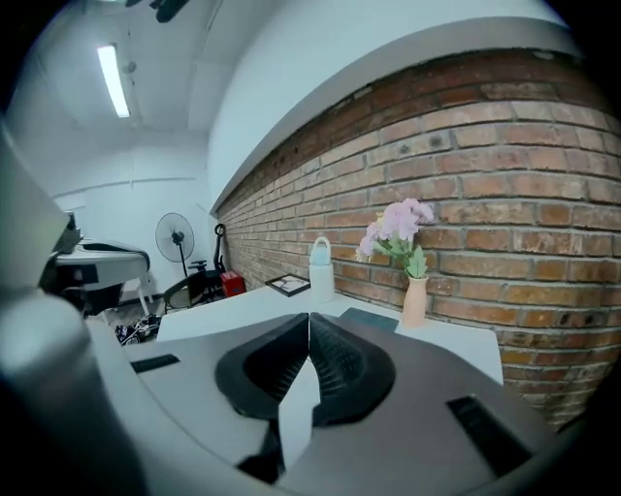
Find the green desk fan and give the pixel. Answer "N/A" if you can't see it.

N/A

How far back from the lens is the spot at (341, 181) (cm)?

47.5

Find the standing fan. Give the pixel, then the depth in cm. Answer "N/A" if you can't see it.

(176, 232), 181.1 cm

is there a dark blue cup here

no

